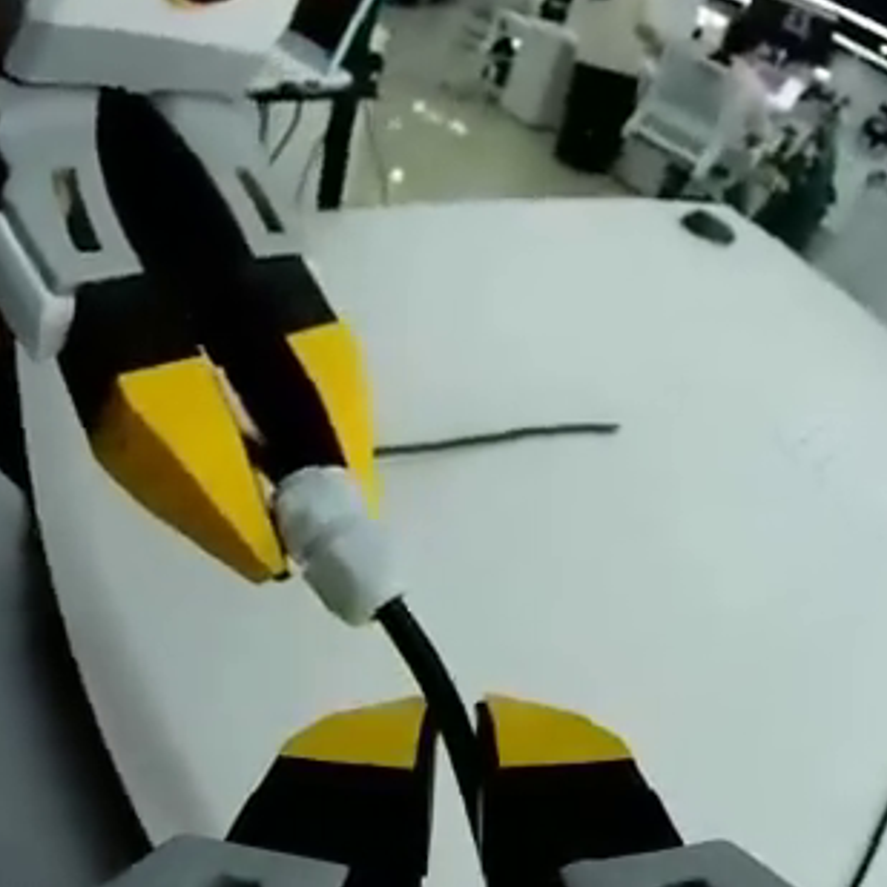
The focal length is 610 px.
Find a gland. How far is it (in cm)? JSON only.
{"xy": [325, 532], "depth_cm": 11.4}
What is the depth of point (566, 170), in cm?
334.6
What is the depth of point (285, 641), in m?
0.276
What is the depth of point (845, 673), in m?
0.320
